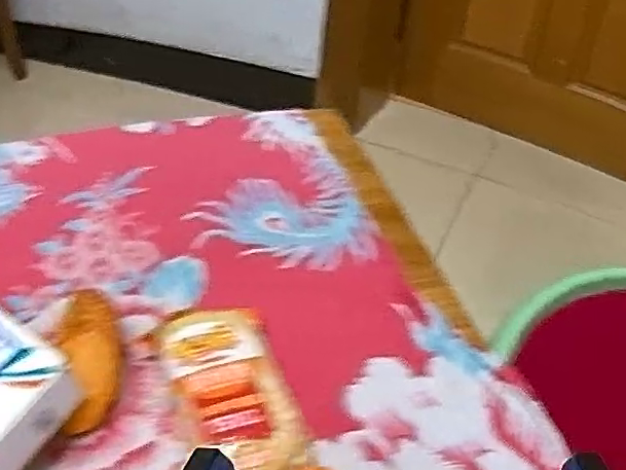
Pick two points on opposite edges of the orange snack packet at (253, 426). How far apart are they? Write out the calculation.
Physical size ≈ 3.9 cm
Endpoints: (194, 444), (301, 412)
Size in the image = sqrt((301 - 194)^2 + (444 - 412)^2) = 112 px
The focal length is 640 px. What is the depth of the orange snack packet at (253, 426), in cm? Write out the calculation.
Distance = focal length * physical size / size in the image = 640 * 3.9 / 112 = 22.3 cm
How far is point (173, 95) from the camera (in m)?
1.52
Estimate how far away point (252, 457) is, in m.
0.20
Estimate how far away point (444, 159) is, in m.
1.45
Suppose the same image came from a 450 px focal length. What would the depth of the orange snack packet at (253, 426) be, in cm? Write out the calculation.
Distance = focal length * physical size / size in the image = 450 * 3.9 / 112 = 15.7 cm
